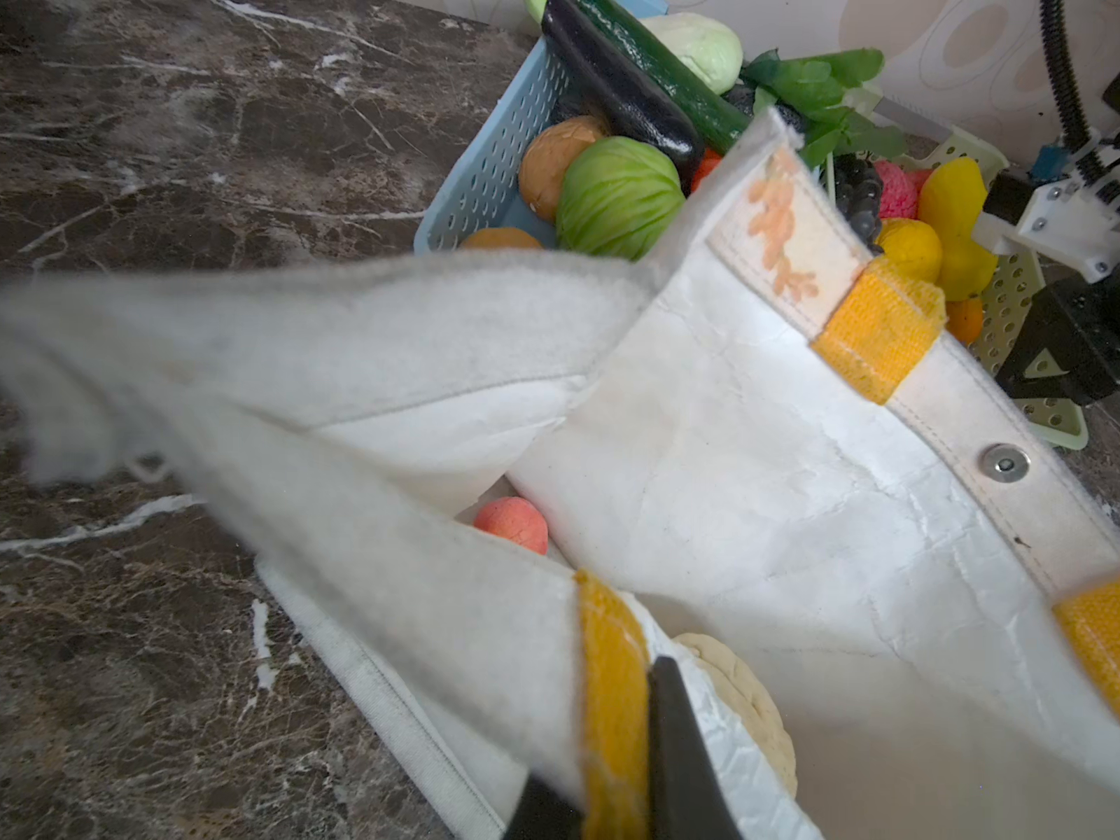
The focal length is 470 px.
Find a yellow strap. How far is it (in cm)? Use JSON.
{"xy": [615, 640], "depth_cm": 8.4}
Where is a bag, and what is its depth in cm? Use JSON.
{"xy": [806, 514], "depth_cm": 22.4}
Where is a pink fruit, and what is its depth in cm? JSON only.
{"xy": [512, 520], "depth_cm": 24.6}
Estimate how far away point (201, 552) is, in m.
0.23
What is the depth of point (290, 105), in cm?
33.3
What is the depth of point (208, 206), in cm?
29.1
